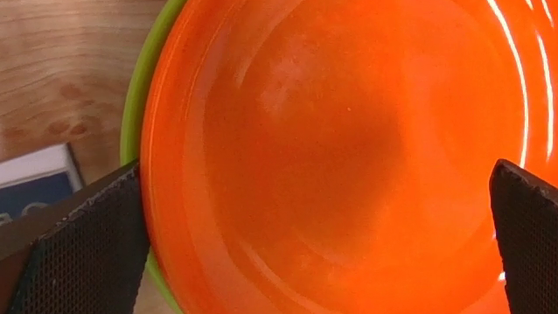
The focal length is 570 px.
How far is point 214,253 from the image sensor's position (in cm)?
15.4

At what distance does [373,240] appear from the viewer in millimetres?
171

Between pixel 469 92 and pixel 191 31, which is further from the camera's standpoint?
pixel 469 92

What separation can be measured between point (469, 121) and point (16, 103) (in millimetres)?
134

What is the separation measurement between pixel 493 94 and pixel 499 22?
0.89 inches

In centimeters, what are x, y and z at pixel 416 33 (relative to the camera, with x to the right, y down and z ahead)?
(4.1, -3.6, 16.3)

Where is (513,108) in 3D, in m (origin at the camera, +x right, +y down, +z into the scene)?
(0.076, -0.016, 0.176)

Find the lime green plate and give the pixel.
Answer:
(137,96)

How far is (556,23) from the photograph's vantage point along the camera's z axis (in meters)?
0.17

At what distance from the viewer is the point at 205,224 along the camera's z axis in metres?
0.15

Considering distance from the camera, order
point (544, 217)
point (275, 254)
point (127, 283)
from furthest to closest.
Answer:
point (275, 254)
point (127, 283)
point (544, 217)

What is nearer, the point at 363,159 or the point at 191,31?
the point at 191,31

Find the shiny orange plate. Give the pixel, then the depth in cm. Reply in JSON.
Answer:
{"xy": [364, 136], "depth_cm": 16.5}

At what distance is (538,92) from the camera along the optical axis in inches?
6.94

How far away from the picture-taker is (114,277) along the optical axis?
12.2 centimetres

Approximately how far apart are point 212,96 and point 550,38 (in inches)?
4.23

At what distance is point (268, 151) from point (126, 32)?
0.06 metres

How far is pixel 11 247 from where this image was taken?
91mm

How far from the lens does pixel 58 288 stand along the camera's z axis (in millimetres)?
99
